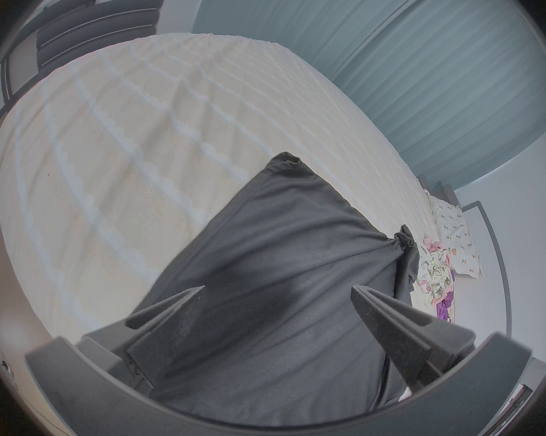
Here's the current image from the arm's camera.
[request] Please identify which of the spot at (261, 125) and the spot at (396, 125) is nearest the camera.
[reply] The spot at (261, 125).
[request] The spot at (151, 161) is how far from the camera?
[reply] 149 mm.
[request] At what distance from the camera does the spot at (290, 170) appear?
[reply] 236 mm.
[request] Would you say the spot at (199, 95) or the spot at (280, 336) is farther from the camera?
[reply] The spot at (199, 95).
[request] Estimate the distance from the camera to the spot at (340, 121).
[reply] 481 mm.
